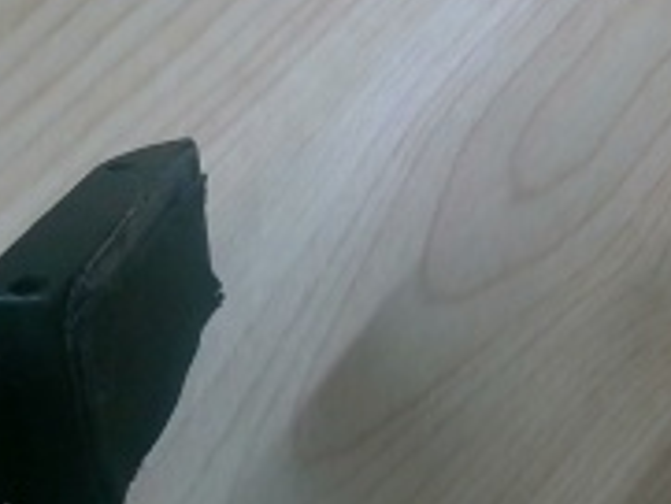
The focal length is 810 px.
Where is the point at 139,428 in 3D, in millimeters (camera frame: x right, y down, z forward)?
(-20, 18, 86)

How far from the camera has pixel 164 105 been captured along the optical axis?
0.484 ft

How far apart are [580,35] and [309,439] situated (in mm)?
79

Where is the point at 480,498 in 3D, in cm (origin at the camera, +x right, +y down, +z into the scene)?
(2.0, 3.4, 11.2)

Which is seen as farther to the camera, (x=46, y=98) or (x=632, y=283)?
(x=46, y=98)

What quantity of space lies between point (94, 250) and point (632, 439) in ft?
0.247

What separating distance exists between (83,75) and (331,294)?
0.218 ft

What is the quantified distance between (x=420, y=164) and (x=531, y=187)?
1.9 cm

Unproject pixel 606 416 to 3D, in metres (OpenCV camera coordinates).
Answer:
(0.038, 0.023, 0.111)

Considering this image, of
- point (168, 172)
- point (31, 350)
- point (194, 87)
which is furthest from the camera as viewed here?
point (194, 87)

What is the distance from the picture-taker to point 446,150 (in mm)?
131

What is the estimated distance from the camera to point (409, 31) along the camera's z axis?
140mm

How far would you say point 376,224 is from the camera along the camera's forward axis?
0.129m

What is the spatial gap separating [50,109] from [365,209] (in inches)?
2.54

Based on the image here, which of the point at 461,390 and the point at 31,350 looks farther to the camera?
the point at 461,390

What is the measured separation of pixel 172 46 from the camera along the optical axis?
5.97 inches

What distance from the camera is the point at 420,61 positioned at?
0.451 feet

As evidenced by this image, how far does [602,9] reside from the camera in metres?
0.132

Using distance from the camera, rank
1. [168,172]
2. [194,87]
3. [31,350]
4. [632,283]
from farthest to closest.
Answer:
[194,87] → [632,283] → [168,172] → [31,350]

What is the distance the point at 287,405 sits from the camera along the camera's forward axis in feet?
0.405

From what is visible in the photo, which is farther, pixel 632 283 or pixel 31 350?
pixel 632 283

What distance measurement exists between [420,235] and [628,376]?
0.038 metres

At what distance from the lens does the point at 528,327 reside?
0.118m
